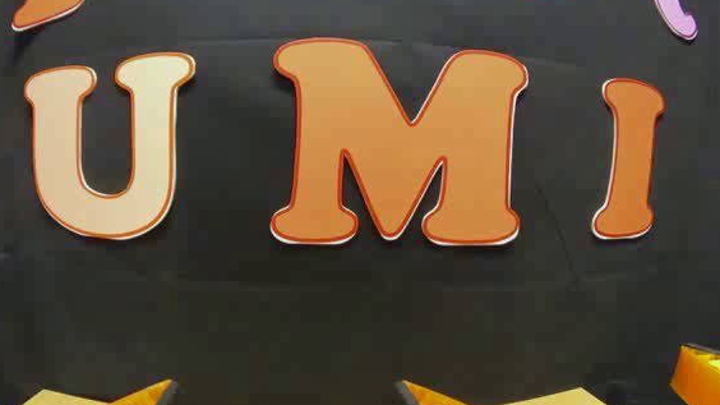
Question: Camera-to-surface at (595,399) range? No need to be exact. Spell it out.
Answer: Twenty-three inches.

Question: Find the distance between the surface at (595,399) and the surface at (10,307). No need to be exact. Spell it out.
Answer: Forty-two inches.

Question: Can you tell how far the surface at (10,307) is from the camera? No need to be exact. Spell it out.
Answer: Nineteen inches.

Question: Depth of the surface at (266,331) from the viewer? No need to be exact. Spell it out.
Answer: Twenty-one inches.

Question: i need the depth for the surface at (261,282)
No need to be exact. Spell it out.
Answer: Twenty-one inches.

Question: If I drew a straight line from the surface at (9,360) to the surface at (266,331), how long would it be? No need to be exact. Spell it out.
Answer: Twenty inches.

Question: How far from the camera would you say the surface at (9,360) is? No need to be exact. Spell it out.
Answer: Nineteen inches.

